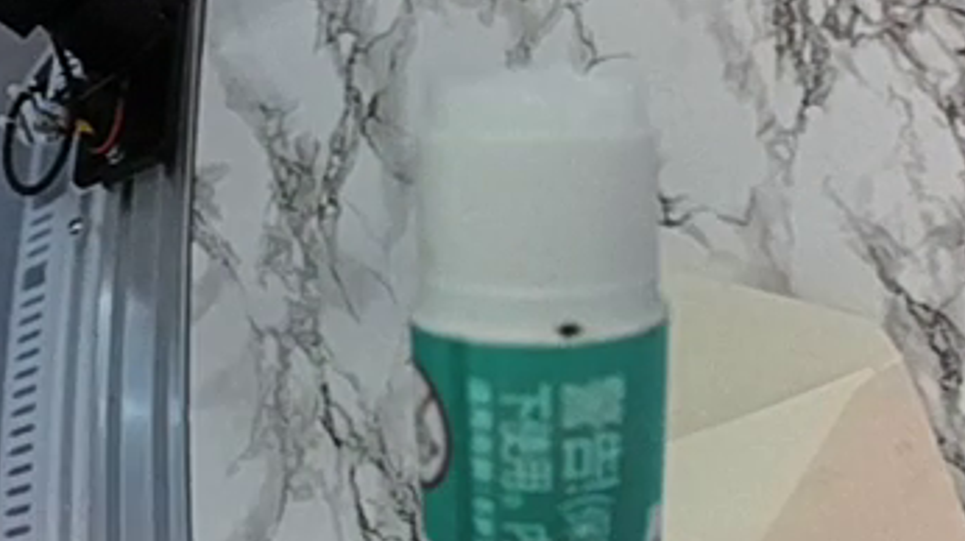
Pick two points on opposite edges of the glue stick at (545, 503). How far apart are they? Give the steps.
Real size ~ 1.7 cm
Edges: (422, 503), (662, 503)
Size in pixels = 662 - 422 = 240 px
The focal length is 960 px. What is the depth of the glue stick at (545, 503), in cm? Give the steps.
Distance from the camera = focal length * real size / size in pixels = 960 * 1.7 / 240 = 6.8 cm
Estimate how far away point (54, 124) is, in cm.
54.5
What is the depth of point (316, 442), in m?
0.389
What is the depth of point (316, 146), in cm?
46.4
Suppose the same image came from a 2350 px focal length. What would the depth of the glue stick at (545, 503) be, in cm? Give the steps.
Distance from the camera = focal length * real size / size in pixels = 2350 * 1.7 / 240 = 16.6 cm
